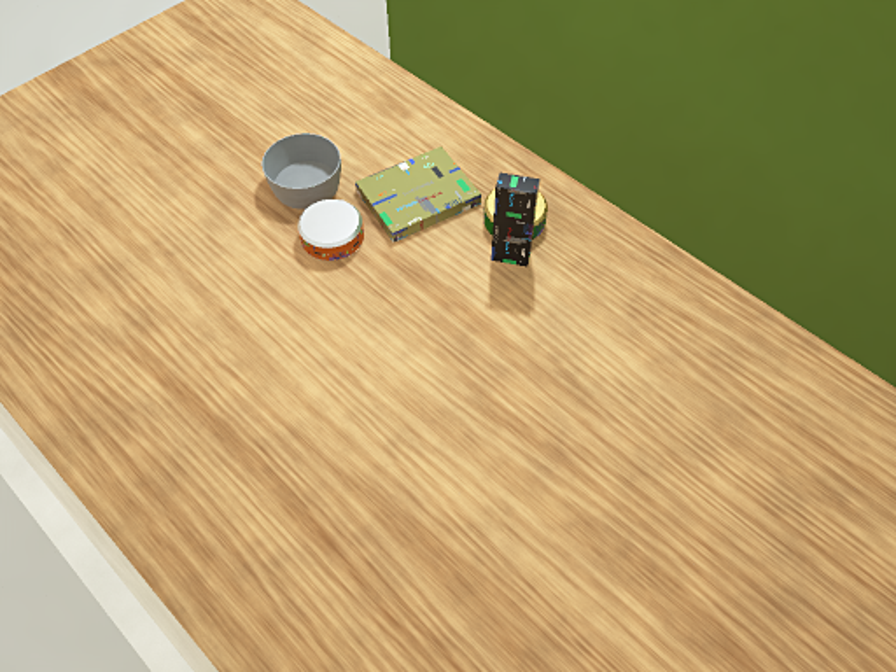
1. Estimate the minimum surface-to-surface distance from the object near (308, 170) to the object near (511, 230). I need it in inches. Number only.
9
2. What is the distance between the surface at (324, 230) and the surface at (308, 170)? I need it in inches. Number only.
6
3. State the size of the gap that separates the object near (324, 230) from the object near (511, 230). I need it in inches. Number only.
7
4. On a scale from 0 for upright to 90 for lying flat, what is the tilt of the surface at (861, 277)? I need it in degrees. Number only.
0
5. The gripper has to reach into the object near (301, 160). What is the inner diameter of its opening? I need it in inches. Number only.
4
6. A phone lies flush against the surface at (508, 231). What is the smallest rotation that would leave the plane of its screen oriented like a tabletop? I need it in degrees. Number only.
90
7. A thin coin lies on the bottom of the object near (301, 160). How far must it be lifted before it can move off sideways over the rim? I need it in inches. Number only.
2
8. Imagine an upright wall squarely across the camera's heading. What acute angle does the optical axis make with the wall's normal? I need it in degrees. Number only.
56
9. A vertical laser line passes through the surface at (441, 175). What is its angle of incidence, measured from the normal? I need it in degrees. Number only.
0
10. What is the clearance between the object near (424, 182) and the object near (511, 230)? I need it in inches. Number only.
3
